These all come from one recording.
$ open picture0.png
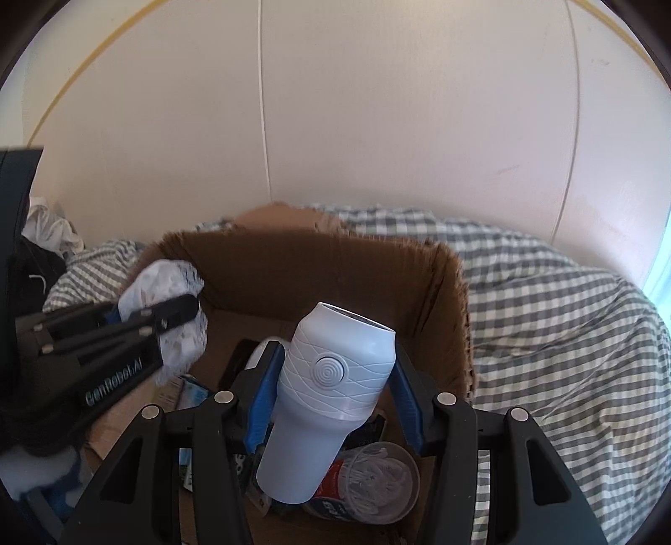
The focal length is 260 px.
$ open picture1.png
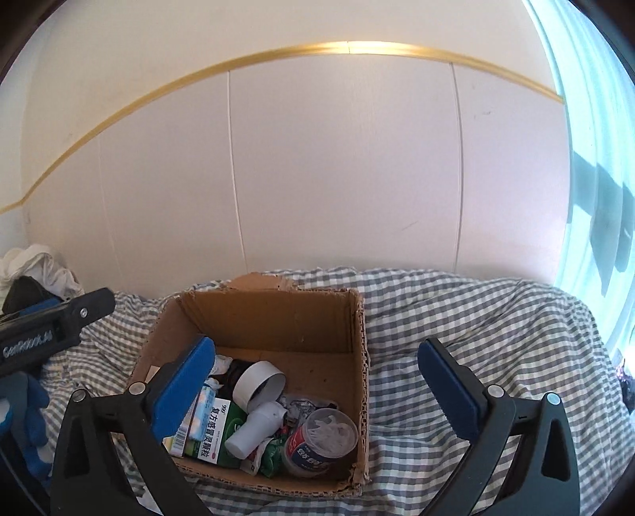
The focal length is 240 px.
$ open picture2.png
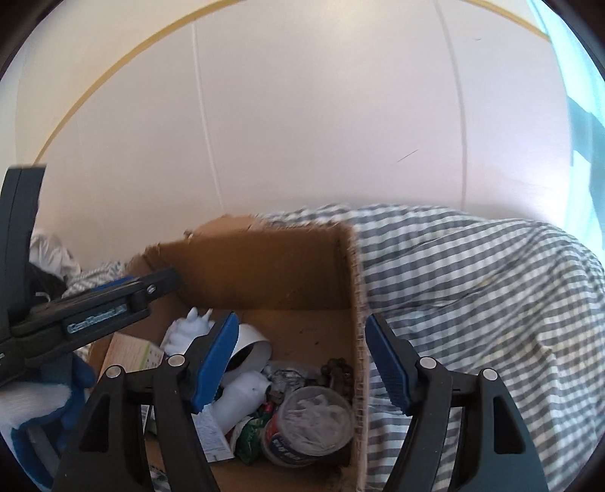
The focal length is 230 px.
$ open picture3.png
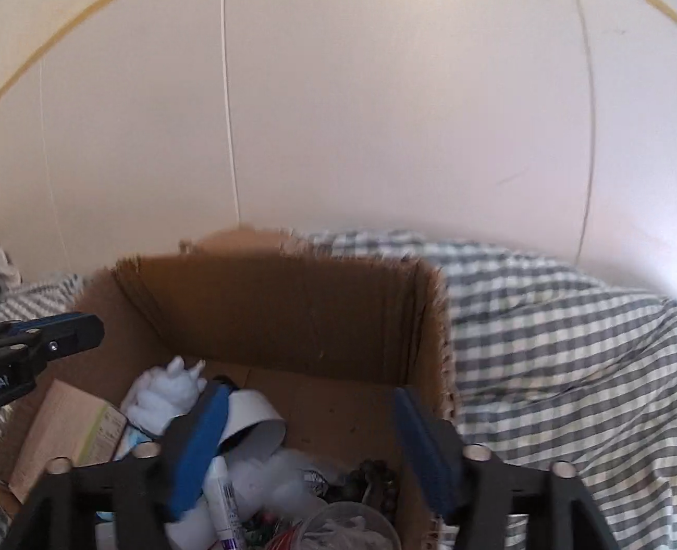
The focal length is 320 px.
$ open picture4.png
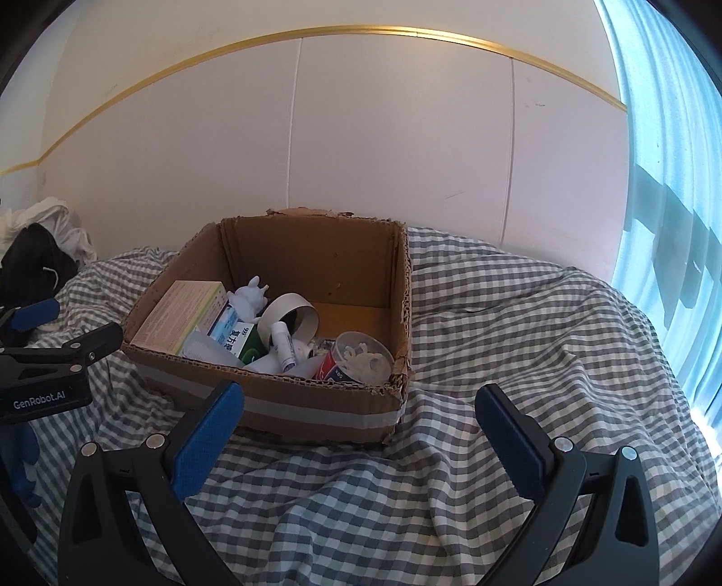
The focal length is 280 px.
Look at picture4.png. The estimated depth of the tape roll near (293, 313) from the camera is 34.4 centimeters.
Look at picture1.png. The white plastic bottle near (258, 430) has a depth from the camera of 24.7 centimeters.
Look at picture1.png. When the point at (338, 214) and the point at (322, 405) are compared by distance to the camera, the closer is the point at (322, 405).
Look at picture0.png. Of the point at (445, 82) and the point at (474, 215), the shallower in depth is the point at (445, 82).
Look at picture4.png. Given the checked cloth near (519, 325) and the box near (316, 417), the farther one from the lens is the checked cloth.
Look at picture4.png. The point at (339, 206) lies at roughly 46.9 centimeters from the camera.
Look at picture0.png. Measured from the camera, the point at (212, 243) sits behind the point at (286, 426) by 11.6 centimeters.
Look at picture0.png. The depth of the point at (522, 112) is 18.9 centimeters.
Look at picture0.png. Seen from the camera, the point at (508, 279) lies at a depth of 22.1 centimeters.
